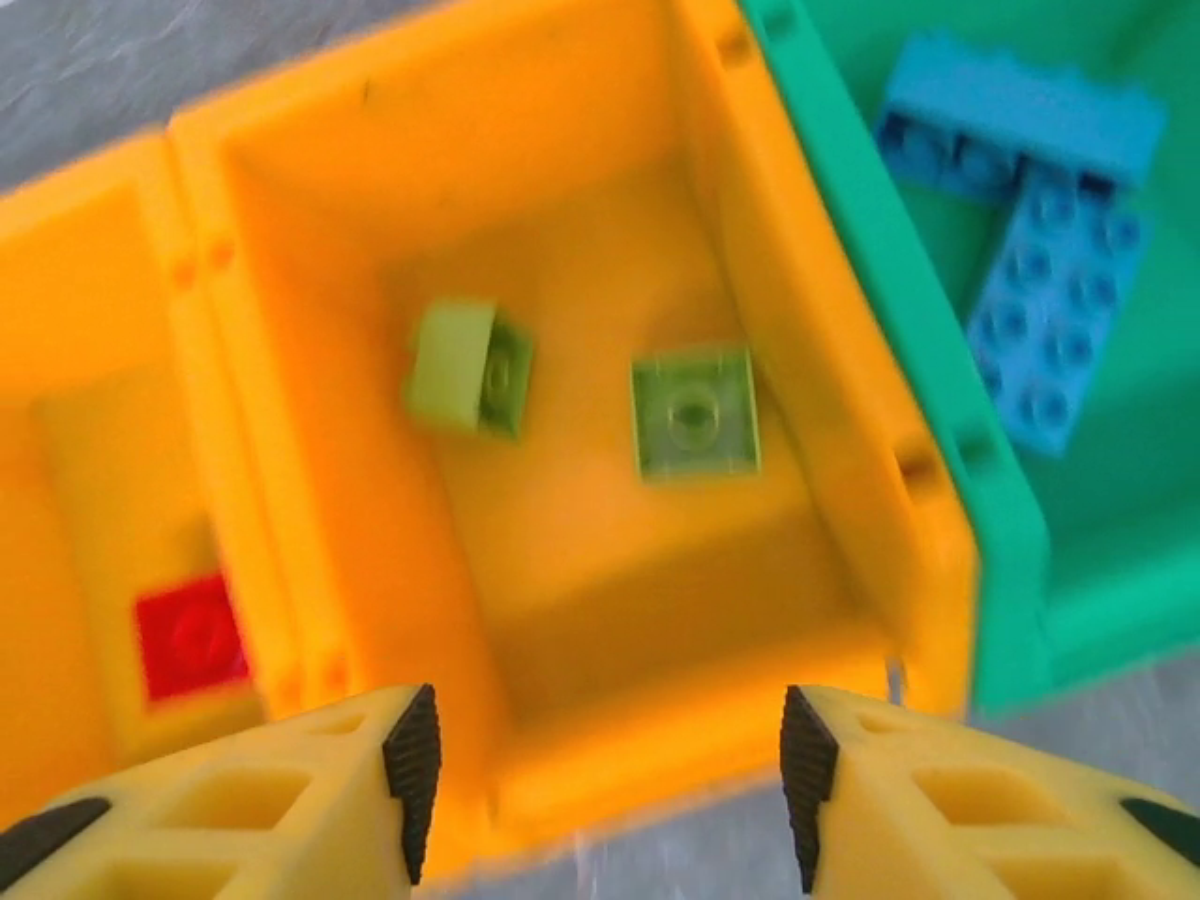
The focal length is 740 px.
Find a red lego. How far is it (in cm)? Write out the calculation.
Location: (188, 638)
Endpoints: (173, 588), (200, 691)
Apparent size = sqrt((200 - 173)^2 + (691 - 588)^2) = 106 px
Real size ≈ 2.9 cm
Distance = focal length * real size / apparent size = 740 * 2.9 / 106 = 20.2 cm
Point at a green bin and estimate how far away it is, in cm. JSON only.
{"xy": [1125, 507], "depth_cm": 19.1}
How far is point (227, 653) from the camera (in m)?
0.195
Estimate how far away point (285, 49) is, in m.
0.246
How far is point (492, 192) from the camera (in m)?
0.203
